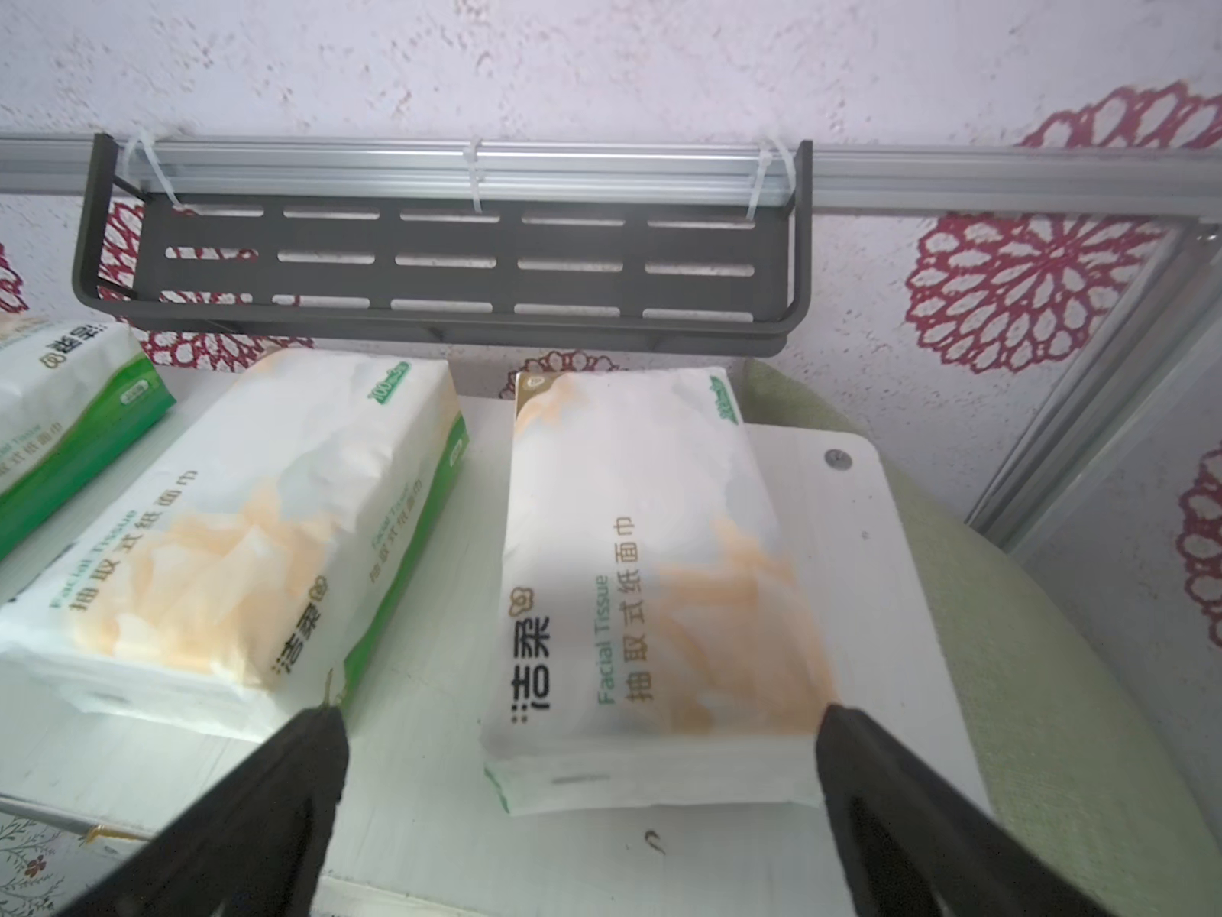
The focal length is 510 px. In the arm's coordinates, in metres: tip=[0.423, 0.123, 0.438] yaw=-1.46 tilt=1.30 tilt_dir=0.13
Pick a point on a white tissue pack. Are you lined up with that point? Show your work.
White tissue pack: at (212, 609)
Going straight down, the gripper lands at: (596, 853)
Offset right in the picture ≈ -0.099 m
Offset up in the picture ≈ 0.037 m
Picture right, in the arm's axes = (cos(yaw), sin(yaw)) = (cos(-1.46), sin(-1.46)) = (0.111, -0.994)
Picture up, in the arm's axes = (-sin(yaw), cos(yaw)) = (0.994, 0.111)
Move = offset right × picture right + offset up × picture up = -0.099 × (0.111, -0.994) + 0.037 × (0.994, 0.111) = (0.026, 0.103) m
Target = tip + move = (0.423, 0.123) + (0.026, 0.103) = (0.449, 0.226) m
Distance to move = √(0.026² + 0.103²) = 0.106 m
Lined up (within 0.02 m)? 0.106 ≥ 0.02, so no
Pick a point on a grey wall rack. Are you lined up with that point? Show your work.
Grey wall rack: at (665, 278)
Going straight down, the gripper lands at: (596, 853)
Offset right in the picture ≈ 0.053 m
Offset up in the picture ≈ 0.303 m
Picture right, in the arm's axes = (cos(yaw), sin(yaw)) = (cos(-1.46), sin(-1.46)) = (0.111, -0.994)
Picture up, in the arm's axes = (-sin(yaw), cos(yaw)) = (0.994, 0.111)
Move = offset right × picture right + offset up × picture up = 0.053 × (0.111, -0.994) + 0.303 × (0.994, 0.111) = (0.307, -0.019) m
Target = tip + move = (0.423, 0.123) + (0.307, -0.019) = (0.730, 0.104) m
Distance to move = √(0.307² + (-0.019)²) = 0.308 m
Lined up (within 0.02 m)? 0.308 ≥ 0.02, so no
